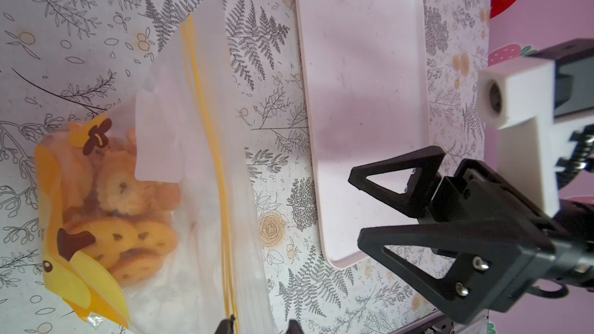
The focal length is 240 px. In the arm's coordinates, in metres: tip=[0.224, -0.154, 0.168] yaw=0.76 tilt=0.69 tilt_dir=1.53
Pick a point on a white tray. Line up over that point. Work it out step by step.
White tray: pixel (360, 14)
Going straight down, the gripper lands at: (177, 246)
Offset right in the image: about 0.251 m
Offset up in the image: about 0.284 m
Image right, in the arm's axes = (cos(yaw), sin(yaw)) = (cos(0.76), sin(0.76)) = (0.725, 0.689)
Image up, in the arm's axes = (-sin(yaw), cos(yaw)) = (-0.689, 0.725)
Move = offset right * image right + offset up * image up = 0.251 * (0.725, 0.689) + 0.284 * (-0.689, 0.725) = (-0.014, 0.379) m
New position = tip + move = (0.224, -0.154) + (-0.014, 0.379) = (0.210, 0.225) m
Distance to move = sqrt((-0.014)^2 + 0.379^2) = 0.379 m
Lined up already (within 0.02 m)? 0.379 >= 0.02, so no
